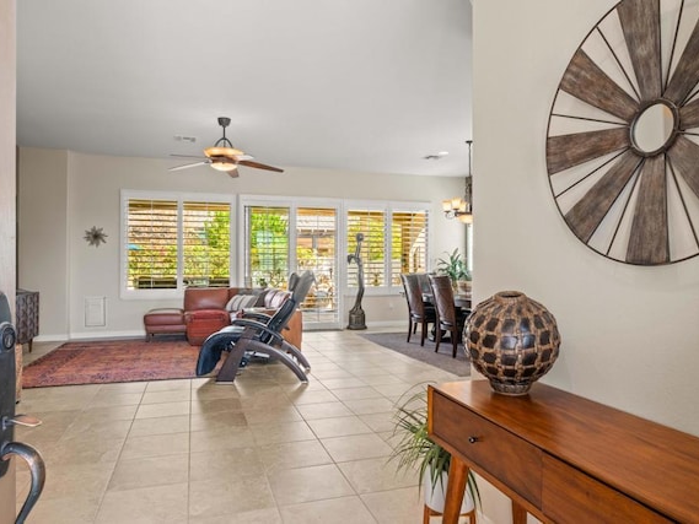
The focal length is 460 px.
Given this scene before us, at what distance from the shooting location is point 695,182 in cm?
126

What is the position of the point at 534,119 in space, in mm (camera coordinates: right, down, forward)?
(754, -579, 1865)

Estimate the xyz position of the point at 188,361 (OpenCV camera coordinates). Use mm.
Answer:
(-1996, 1235, 5698)

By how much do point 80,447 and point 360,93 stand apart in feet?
13.0

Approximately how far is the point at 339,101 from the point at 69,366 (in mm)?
4414

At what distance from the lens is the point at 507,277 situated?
2.01 m

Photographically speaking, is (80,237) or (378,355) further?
(80,237)

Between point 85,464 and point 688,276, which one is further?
point 85,464

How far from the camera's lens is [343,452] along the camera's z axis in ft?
9.78

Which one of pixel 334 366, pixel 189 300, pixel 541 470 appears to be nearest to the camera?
pixel 541 470

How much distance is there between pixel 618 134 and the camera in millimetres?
1493

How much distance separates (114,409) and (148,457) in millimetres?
1182

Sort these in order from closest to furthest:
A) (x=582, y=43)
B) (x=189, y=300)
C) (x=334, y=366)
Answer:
(x=582, y=43), (x=334, y=366), (x=189, y=300)

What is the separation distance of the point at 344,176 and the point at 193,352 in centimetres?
435

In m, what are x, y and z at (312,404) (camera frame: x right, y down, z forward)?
(-0.32, 1.24, 4.01)

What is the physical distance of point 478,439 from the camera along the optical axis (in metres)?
1.40

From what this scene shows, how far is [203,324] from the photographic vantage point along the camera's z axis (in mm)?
6706

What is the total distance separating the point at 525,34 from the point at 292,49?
2370 mm

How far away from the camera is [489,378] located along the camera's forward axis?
60.9 inches

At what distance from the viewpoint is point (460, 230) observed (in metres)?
9.44

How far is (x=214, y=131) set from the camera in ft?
20.0

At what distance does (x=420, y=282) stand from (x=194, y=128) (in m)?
4.05
